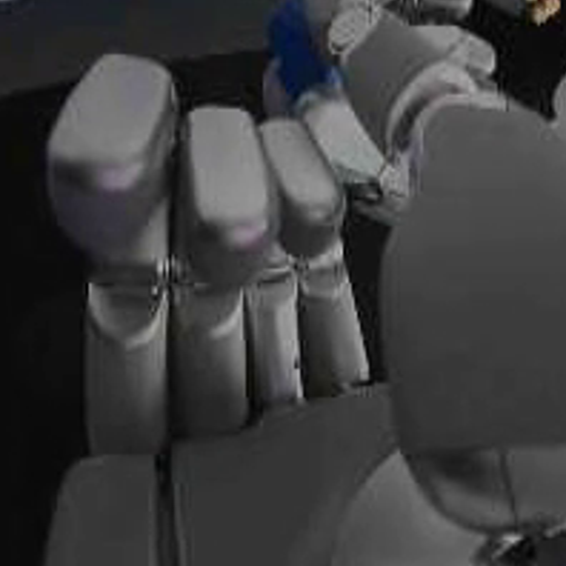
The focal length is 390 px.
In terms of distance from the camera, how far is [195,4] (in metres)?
0.279

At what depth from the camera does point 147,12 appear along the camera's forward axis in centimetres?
25.6

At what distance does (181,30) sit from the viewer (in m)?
0.308

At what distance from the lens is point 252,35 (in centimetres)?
39.7

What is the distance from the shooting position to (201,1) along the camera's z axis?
0.909 ft
